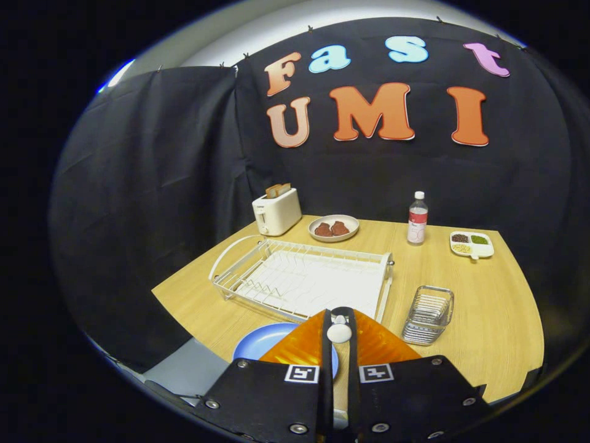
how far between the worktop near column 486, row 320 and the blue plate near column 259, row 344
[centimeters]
about 46.2 cm
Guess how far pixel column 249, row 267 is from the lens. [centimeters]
about 61.0 cm
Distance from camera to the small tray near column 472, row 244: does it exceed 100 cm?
no
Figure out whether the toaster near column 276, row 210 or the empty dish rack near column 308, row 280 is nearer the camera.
the empty dish rack
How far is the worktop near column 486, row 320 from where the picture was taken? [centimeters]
about 21.3 cm
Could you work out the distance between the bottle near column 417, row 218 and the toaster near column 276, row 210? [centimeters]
about 49.2 cm
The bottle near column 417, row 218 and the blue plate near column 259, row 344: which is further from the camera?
the bottle
